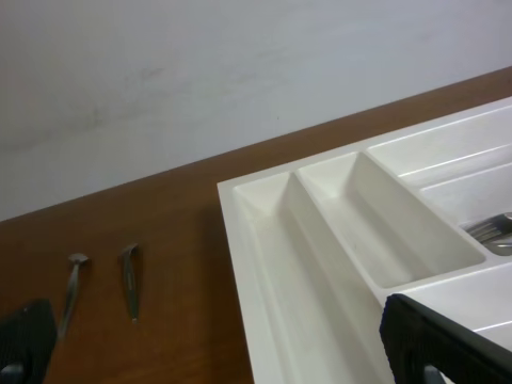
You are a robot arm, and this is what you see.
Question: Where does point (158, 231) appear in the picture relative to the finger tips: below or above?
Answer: above

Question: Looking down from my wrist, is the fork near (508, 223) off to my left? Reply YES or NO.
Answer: NO

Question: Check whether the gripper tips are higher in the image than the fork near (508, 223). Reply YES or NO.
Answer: NO

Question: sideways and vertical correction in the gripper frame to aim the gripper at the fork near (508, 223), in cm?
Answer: right by 25.0, then down by 8.3

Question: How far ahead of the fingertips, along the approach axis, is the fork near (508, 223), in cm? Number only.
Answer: 18.6

